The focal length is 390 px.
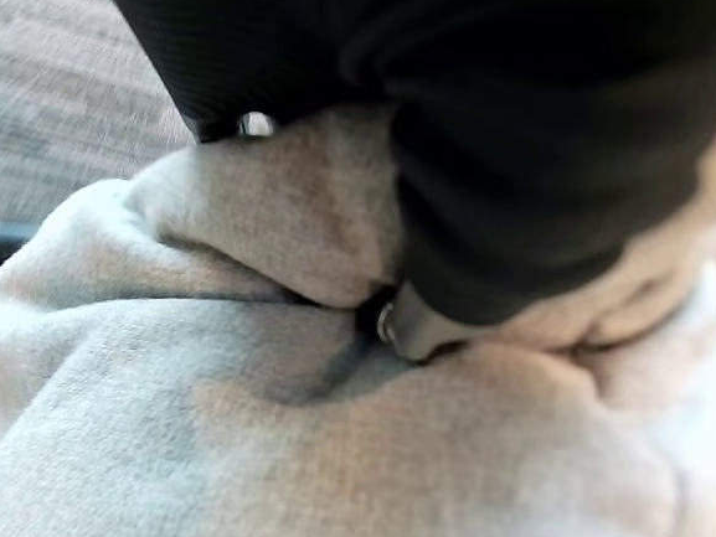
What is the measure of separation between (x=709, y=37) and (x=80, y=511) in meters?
0.118

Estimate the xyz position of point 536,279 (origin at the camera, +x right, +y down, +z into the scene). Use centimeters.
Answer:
(3.1, 0.2, 6.7)

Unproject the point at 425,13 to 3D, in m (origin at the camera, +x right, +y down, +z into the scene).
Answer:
(0.008, -0.031, 0.050)

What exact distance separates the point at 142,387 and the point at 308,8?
75mm

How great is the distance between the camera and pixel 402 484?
7.5 cm

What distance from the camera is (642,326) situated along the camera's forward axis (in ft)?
0.280

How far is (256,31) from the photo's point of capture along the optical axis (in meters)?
0.069

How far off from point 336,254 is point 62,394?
6.4cm

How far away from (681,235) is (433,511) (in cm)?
6.7

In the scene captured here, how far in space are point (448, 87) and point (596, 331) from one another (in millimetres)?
64

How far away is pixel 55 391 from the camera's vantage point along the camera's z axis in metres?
0.082

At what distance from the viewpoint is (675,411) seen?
8.4cm

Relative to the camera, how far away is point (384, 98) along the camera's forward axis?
0.077 m

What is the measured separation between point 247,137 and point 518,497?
94 mm

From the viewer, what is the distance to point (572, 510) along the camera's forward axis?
0.073m

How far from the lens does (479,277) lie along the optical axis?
69mm

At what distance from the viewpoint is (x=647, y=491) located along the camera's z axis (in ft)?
0.240

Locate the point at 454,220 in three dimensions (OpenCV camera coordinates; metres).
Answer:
(0.016, -0.008, 0.064)
